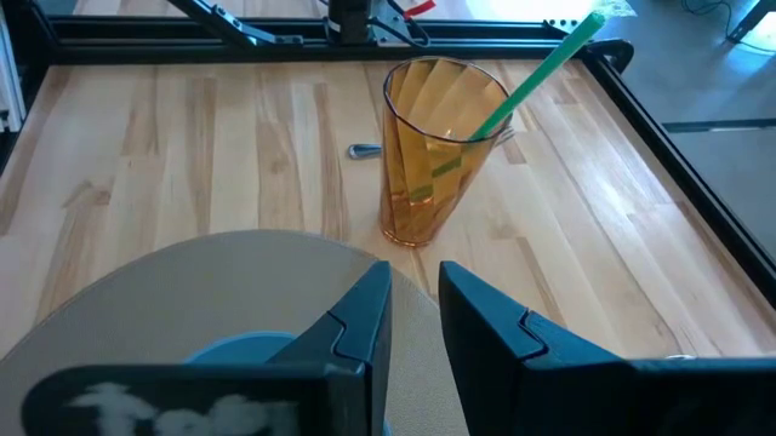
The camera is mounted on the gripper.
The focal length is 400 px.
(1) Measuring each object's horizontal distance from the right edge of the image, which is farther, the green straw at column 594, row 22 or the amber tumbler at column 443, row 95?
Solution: the amber tumbler
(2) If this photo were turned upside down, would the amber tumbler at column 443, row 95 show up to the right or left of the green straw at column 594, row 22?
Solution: right
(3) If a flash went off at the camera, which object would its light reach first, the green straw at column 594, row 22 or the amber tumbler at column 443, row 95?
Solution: the green straw
